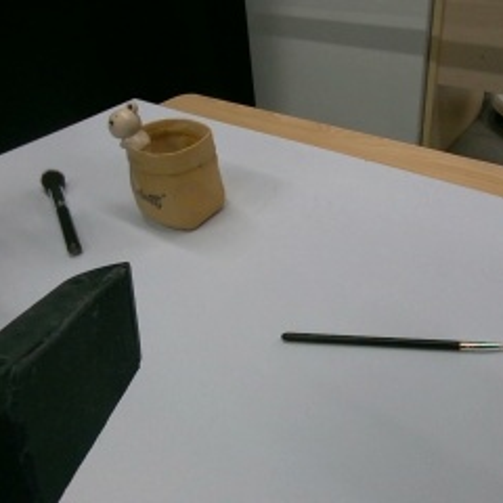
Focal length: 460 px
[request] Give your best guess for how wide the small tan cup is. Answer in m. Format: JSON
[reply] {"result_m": 0.074}
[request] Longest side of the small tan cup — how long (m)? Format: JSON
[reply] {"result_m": 0.104}
